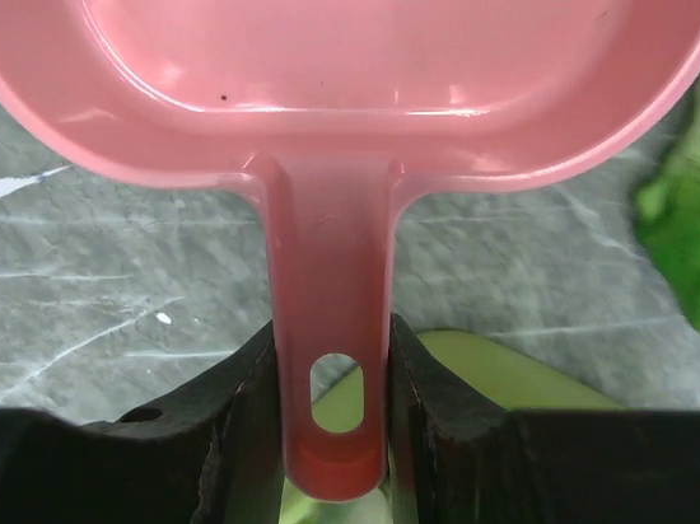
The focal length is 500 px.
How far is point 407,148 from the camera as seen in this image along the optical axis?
0.109m

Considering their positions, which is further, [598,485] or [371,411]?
[371,411]

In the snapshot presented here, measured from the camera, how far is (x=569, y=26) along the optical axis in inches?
4.27

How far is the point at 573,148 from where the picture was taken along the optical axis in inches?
3.80

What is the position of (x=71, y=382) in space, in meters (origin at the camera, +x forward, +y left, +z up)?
(0.265, 0.147, -0.064)

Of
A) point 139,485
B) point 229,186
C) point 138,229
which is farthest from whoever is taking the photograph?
point 138,229

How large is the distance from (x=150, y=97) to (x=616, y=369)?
0.308m

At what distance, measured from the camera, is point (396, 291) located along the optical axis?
0.257 m

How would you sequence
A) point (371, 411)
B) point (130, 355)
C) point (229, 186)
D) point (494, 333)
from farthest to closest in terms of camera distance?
1. point (494, 333)
2. point (130, 355)
3. point (371, 411)
4. point (229, 186)

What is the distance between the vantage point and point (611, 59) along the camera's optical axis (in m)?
0.104

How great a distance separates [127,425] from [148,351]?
0.691ft

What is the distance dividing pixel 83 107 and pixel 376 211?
0.067 m

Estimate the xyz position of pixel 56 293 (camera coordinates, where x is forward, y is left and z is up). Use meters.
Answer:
(0.234, 0.137, -0.015)

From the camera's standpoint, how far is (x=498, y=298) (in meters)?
0.267

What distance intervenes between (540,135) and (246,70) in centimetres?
6.9

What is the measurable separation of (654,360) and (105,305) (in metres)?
0.321

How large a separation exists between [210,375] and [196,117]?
63 millimetres

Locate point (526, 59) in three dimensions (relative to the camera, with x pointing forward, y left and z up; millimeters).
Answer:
(112, -40, 46)

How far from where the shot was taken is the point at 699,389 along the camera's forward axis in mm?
335

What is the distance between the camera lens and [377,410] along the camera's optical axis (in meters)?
0.121

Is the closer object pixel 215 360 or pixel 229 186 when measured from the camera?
pixel 229 186

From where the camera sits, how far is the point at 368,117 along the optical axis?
0.119 m
